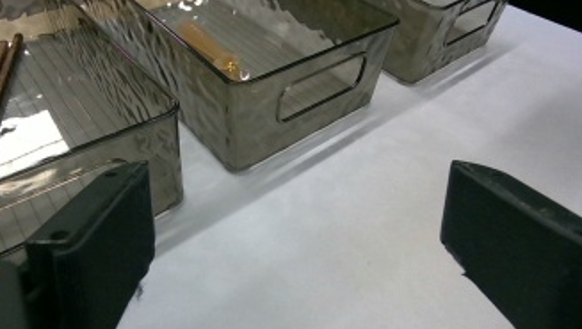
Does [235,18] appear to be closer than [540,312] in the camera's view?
No

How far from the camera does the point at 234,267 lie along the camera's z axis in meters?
0.219

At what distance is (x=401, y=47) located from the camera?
1.148 ft

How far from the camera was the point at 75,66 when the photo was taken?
12.87 inches

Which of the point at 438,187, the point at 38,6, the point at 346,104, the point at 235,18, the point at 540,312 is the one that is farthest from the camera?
the point at 235,18

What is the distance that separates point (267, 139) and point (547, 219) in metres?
0.205

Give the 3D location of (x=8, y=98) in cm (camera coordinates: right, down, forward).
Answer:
(-22.5, -5.2, 29.2)

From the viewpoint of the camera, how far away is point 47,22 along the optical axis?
13.80 inches

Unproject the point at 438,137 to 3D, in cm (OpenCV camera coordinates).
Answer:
(11.9, -2.2, 31.8)

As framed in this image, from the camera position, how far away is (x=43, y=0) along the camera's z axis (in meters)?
0.333

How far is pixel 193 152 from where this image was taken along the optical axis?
0.278 meters

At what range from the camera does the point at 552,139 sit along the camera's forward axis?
1.092ft

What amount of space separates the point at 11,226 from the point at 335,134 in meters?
0.227

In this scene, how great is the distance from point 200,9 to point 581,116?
0.395 metres

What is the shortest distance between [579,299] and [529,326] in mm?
12

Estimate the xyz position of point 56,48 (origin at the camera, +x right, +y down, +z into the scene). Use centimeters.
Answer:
(-21.9, -10.8, 34.4)

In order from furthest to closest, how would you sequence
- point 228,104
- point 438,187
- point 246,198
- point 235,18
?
point 235,18 → point 438,187 → point 246,198 → point 228,104

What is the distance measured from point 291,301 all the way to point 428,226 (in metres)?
0.105

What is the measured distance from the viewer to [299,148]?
0.293 m

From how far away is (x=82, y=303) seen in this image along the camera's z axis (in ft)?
0.208

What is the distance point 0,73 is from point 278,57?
0.240 meters

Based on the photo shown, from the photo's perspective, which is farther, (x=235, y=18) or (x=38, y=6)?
(x=235, y=18)

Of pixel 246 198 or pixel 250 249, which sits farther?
pixel 246 198
